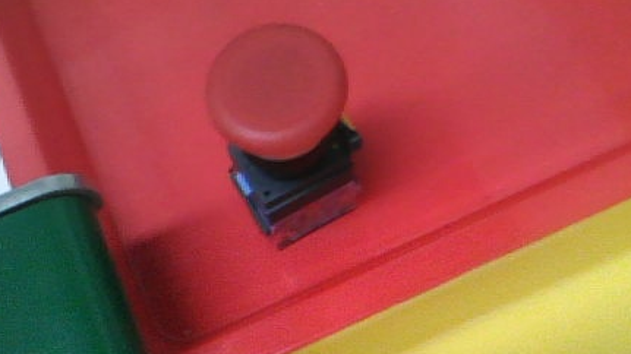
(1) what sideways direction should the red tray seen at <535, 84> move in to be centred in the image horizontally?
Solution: left
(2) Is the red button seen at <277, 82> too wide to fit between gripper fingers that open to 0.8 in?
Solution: yes
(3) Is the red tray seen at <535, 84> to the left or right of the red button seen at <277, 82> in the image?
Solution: right
